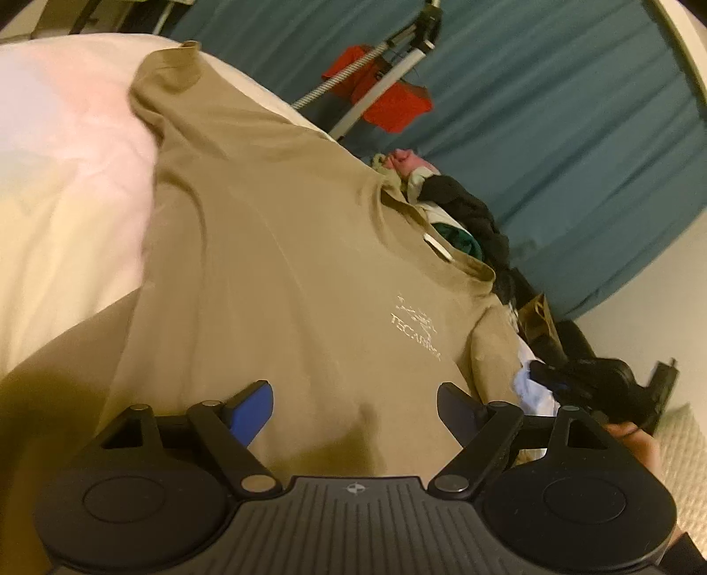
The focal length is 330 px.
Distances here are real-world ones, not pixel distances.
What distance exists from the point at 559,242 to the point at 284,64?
1.56m

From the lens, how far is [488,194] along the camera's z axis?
136.8 cm

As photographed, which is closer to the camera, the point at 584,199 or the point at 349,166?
the point at 349,166

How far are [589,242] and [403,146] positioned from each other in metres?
1.07

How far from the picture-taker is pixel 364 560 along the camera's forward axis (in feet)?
0.14

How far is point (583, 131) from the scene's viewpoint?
1093 millimetres

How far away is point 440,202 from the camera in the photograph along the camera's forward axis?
1107 mm

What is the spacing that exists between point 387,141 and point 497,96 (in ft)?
1.81

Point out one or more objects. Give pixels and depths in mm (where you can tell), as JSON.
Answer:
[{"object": "white bed", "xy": [66, 177]}, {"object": "blue curtain", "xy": [553, 110], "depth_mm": 1086}]

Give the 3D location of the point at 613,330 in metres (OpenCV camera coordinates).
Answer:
(1.448, 0.083, 1.432)

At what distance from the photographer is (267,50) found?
1094 millimetres

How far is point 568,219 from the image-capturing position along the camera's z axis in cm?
132.6

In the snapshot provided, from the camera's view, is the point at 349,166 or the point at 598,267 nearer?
the point at 349,166

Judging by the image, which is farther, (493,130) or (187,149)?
(493,130)

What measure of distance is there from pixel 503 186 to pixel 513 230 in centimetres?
21.5

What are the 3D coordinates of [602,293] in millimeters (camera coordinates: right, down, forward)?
(1437, -128, 1529)

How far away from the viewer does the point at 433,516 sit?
51 millimetres

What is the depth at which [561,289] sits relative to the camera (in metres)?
1.57
